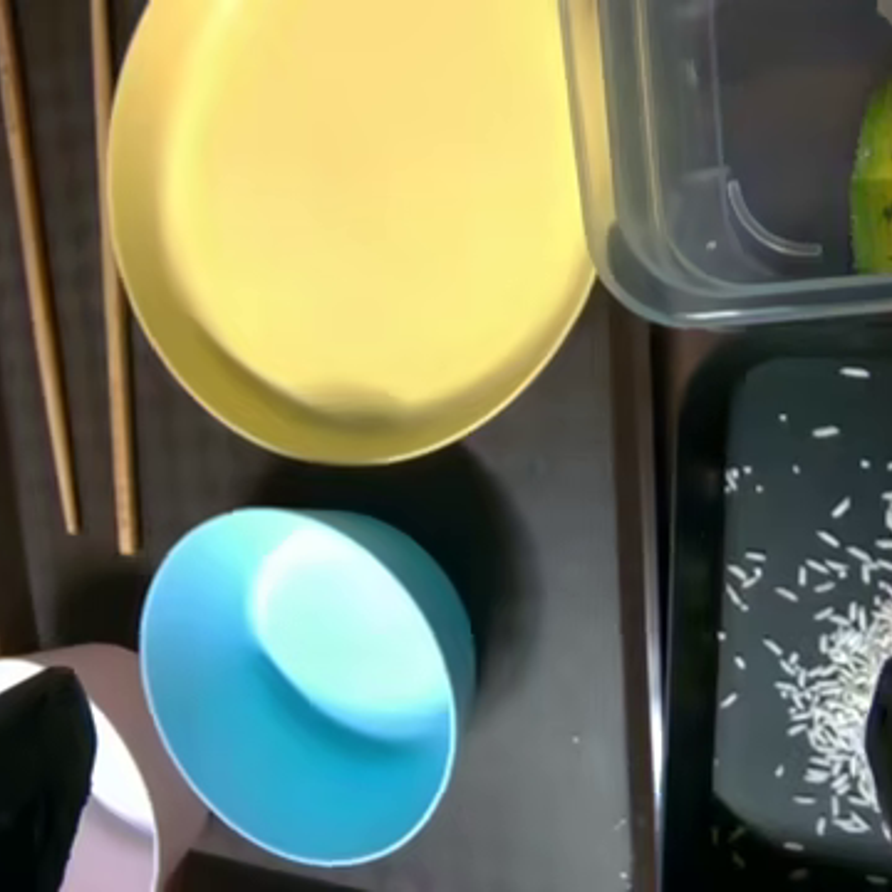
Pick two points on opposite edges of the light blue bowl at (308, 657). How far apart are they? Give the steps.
True size ≈ 11.6 cm
Edge pixels: (139, 635), (456, 724)
Size in the image = √((456 - 139)² + (724 - 635)²) = 329 px
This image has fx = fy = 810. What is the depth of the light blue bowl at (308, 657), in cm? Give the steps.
Distance from the camera = focal length × true size / size in the image = 810 × 11.6 / 329 = 28.6 cm
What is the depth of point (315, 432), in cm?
28.5
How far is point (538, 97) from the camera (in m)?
0.243
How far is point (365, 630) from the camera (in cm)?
29.6
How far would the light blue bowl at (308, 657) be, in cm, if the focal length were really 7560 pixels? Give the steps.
Distance from the camera = focal length × true size / size in the image = 7560 × 11.6 / 329 = 266.6 cm
